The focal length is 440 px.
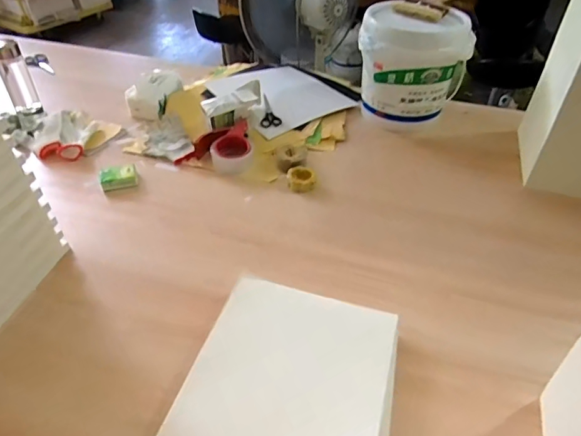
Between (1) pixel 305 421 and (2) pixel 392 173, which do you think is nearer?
(1) pixel 305 421

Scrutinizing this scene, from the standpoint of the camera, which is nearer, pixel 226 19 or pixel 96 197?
pixel 96 197

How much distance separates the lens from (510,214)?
35.15 inches

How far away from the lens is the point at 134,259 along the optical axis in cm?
77.8

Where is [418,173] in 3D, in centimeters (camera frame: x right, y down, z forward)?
(28.8, -9.9, 100.1)

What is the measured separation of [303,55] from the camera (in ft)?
4.68

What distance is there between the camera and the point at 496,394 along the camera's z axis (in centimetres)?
64.4

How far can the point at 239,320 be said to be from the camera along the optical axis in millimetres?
658

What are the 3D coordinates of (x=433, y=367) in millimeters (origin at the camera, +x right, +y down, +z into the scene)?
(219, 228, 680)

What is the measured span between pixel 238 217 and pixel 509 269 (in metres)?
0.51

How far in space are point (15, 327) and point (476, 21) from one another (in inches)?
83.98

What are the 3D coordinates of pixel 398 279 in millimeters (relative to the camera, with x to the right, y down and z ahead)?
(192, 110, 790)

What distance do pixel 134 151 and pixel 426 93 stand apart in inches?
28.25

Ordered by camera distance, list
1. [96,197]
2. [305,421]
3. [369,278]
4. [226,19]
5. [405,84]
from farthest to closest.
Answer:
[226,19] > [405,84] > [96,197] > [369,278] > [305,421]

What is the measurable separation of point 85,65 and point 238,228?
1156 mm

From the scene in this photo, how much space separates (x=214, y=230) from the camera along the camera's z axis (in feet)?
2.75

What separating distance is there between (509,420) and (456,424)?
2.87 inches

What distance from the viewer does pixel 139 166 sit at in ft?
3.33

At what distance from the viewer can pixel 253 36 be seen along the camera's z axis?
1405 mm

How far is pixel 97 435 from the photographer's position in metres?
0.59

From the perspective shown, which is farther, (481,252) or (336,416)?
(481,252)

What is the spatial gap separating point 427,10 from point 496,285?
664mm

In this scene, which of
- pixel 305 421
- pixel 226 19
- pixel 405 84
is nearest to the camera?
pixel 305 421
